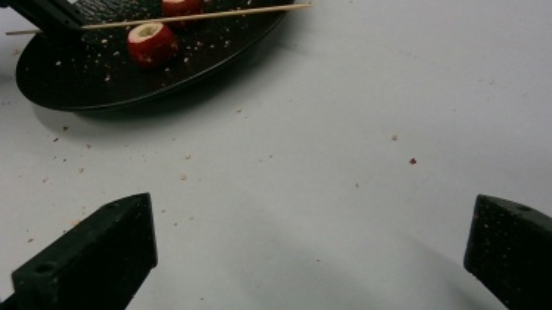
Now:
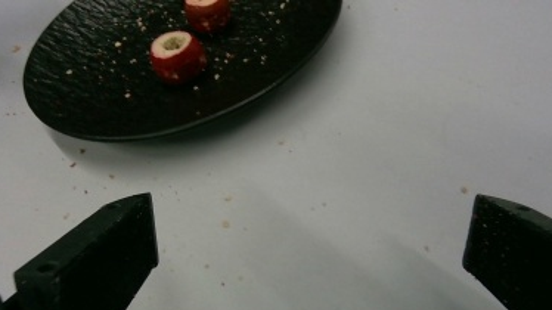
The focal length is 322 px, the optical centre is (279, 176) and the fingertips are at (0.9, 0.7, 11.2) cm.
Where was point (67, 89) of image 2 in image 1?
[54, 76]
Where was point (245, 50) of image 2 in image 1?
[213, 38]
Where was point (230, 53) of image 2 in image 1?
[200, 42]
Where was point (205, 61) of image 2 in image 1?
[177, 47]
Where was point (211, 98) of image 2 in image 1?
[179, 73]
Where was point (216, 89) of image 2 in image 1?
[184, 68]
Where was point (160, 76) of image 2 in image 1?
[135, 60]
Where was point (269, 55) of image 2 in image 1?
[233, 39]
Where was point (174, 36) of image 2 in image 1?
[149, 26]
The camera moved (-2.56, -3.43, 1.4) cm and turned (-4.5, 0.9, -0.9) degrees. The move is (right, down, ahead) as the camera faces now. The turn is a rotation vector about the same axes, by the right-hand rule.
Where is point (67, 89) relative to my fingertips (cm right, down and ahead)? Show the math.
Match in image 1: (54, 76)
Lens distortion: small
Without the rotation = (54, 76) rotated by (4.5, -0.9, 0.9) degrees = (42, 42)
Disparity in y = 42 − 89 = -47 px
Pixels from centre = 42 − 176 = -134 px
Depth = (focal length × move down − pixels from centre × move ahead) / disparity = (322 × (-3.43) − (-134) × 1.4) / (-47) = (-1104.46 − (-187.6)) / (-47) = -916.86 / (-47) = 19.5 cm
Right of the camera ≈ -13.1 cm
Down from the camera ≈ -5.3 cm
Offset = (right, down, depth) − fingertips = (-13.1, -5.3, 19.5) − (0.9, 0.7, 11.2) = (-14.0, -6.0, 8.3) cm
Between the fingers? no
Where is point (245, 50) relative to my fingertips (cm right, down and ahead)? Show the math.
Match in image 1: (213, 38)
Lens distortion: small
Without the rotation = (213, 38) rotated by (4.5, -0.9, 0.9) degrees = (208, 5)
Disparity in y = 5 − 50 = -45 px
Pixels from centre = 5 − 176 = -171 px
Depth = (focal length × move down − pixels from centre × move ahead) / disparity = (322 × (-3.43) − (-171) × 1.4) / (-45) = (-1104.46 − (-239.4)) / (-45) = -865.06 / (-45) = 19.2 cm
Right of the camera = (x − centre x) × depth / focal length = (245 − 279) × 19.2 / 322 = -2.0 cm
Down from the camera = (y − centre y) × depth / focal length = (50 − 176) × 19.2 / 322 = -7.5 cm
Offset = (right, down, depth) − fingertips = (-2.0, -7.5, 19.2) − (0.9, 0.7, 11.2) = (-2.9, -8.2, 8.0) cm
Between the fingers? no
